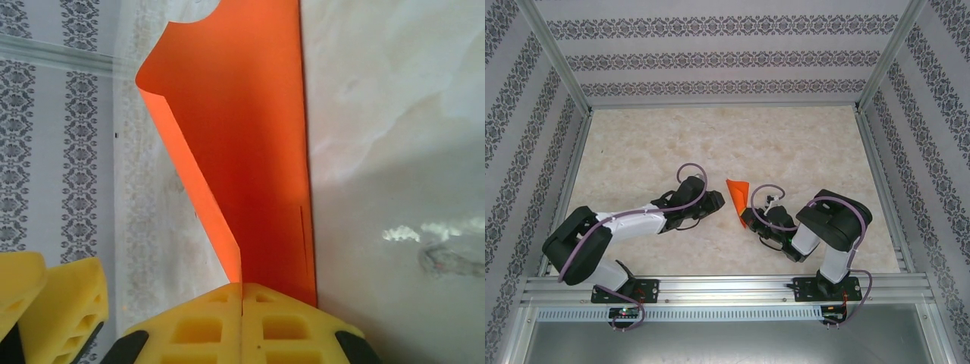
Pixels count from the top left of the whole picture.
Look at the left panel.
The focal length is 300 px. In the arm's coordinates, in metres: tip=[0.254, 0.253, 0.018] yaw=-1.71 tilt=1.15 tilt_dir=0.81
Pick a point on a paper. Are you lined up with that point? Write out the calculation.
Paper: pixel (249, 151)
Where the gripper would land, going straight down: (280, 292)
Offset right in the picture ≈ 0.001 m
Offset up in the picture ≈ 0.047 m
Picture right, in the arm's axes = (cos(yaw), sin(yaw)) = (cos(-1.71), sin(-1.71)) = (-0.139, -0.990)
Picture up, in the arm's axes = (-sin(yaw), cos(yaw)) = (0.990, -0.139)
Move = offset right × picture right + offset up × picture up = 0.001 × (-0.139, -0.990) + 0.047 × (0.990, -0.139) = (0.046, -0.008) m
Goal = tip + move = (0.254, 0.253) + (0.046, -0.008) = (0.300, 0.245) m
Distance to move = √(0.046² + (-0.008)²) = 0.047 m
Lined up (within 0.02 m)? 0.047 ≥ 0.02, so no
